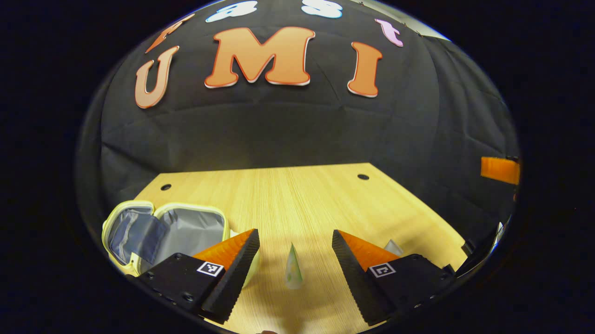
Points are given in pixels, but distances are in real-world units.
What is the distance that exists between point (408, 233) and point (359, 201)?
206 millimetres

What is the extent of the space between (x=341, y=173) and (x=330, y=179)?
8.8 centimetres

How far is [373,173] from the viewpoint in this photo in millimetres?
630

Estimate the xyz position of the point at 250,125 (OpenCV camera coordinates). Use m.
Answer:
(-0.168, -0.184, 0.499)

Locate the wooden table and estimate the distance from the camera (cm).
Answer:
(297, 199), 45.2 cm

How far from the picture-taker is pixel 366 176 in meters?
0.596

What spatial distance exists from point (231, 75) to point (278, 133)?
0.312 metres

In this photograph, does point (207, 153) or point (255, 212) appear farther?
point (207, 153)

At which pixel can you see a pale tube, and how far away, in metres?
[293,266], 0.233 metres

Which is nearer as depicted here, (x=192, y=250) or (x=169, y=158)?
(x=192, y=250)

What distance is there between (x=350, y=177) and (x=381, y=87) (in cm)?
49.1

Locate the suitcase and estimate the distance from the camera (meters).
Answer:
[186,229], 0.282 meters

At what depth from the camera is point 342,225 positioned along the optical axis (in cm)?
35.1

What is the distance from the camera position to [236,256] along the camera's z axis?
0.089 m

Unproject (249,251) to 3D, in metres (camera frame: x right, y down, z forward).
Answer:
(-0.042, 0.084, 0.110)

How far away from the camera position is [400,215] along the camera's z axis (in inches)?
14.29

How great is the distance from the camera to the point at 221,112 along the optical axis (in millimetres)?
457

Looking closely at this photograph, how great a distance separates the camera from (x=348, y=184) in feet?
1.759

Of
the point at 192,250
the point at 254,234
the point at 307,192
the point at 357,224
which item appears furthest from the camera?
the point at 307,192

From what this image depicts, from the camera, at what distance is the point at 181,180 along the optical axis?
50.7cm
